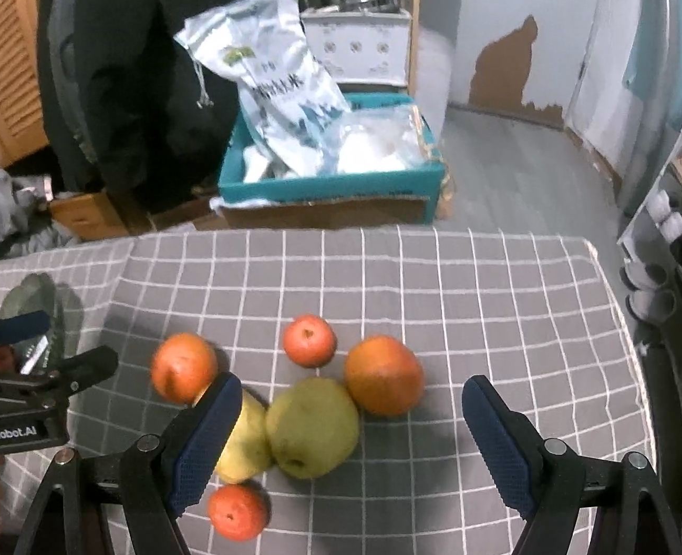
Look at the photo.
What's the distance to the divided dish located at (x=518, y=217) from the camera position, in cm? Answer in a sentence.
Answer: I can't find the divided dish in this picture.
